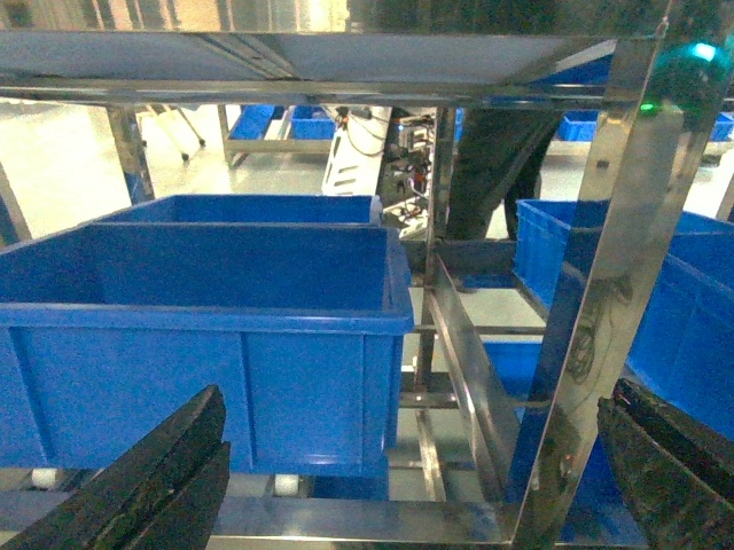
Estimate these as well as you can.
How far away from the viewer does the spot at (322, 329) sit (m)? The depth is 0.364 m.
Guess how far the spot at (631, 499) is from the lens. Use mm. Approximately 94 mm.
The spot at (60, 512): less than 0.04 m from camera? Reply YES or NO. NO.
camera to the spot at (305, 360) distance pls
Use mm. Roughly 386 mm from the viewpoint.
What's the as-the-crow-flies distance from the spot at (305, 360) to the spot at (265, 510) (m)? About 0.146 m.
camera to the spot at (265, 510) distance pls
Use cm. Looks like 41.1 cm.
